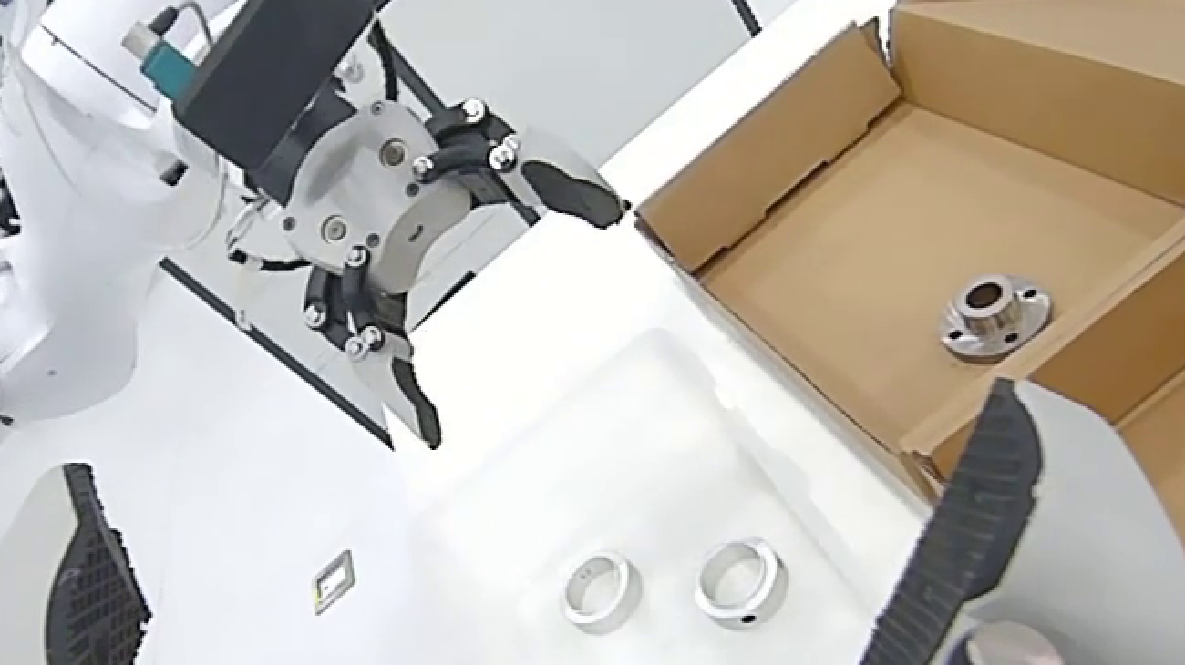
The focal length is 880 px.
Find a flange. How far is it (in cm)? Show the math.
Location: (990, 314)
Edges: (949, 350), (1036, 284)
Apparent size = sqrt((1036 - 949)^2 + (350 - 284)^2) = 109 px
Physical size: about 5.9 cm
Depth = focal length * physical size / apparent size = 880 * 5.9 / 109 = 47.6 cm
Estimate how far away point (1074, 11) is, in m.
0.554
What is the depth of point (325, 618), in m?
1.874
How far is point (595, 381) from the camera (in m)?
0.660
